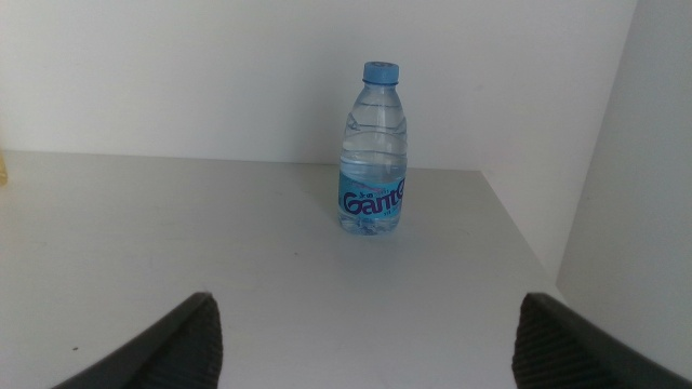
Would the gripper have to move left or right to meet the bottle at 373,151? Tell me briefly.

From what I can see, right.

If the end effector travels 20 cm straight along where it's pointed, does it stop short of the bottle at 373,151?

yes

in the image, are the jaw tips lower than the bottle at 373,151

Yes.

